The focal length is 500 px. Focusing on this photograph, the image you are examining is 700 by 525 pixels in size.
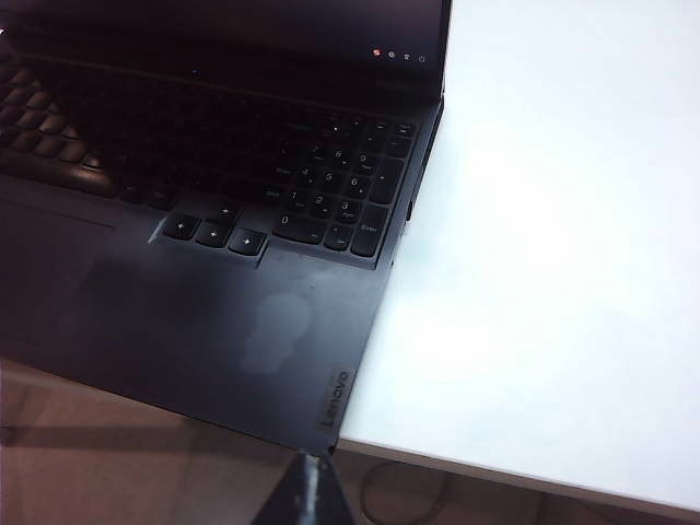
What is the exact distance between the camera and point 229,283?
10.57 inches

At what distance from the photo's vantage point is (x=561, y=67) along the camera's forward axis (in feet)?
1.226

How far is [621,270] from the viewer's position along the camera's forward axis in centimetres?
28.2

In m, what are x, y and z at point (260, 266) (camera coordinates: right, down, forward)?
(-0.052, 0.003, 0.273)

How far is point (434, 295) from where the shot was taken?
28.0 centimetres

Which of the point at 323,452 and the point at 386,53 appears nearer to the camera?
the point at 323,452

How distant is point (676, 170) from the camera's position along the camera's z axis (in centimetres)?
31.7

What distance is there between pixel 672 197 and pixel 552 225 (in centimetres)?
7.8

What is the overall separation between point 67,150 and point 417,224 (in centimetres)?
23.3

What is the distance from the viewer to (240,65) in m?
0.355

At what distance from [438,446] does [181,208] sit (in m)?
0.196

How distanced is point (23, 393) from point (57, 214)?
37.27 inches

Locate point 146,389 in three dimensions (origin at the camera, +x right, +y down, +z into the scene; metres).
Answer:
(-0.101, 0.062, 0.240)

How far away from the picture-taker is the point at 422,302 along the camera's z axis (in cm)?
27.8

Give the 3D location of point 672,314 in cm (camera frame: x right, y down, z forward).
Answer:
(16.9, 2.9, 26.7)

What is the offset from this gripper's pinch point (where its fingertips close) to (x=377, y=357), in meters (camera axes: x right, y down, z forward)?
(0.020, 0.014, 0.167)

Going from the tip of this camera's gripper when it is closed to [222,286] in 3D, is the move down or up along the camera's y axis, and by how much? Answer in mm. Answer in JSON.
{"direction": "up", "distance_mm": 24}

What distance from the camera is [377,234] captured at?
0.918 feet

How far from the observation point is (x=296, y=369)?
24.1 cm

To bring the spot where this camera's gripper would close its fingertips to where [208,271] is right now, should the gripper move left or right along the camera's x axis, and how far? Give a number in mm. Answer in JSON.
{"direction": "left", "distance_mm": 72}

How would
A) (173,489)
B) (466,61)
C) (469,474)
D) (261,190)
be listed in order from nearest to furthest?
(469,474)
(261,190)
(466,61)
(173,489)

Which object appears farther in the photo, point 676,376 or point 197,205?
point 197,205

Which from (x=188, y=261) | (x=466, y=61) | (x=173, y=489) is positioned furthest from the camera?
(x=173, y=489)

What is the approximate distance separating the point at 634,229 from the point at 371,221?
157mm

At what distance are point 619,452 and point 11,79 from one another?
46.1 cm

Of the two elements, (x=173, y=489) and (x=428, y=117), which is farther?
(x=173, y=489)

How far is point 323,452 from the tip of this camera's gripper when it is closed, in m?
0.133
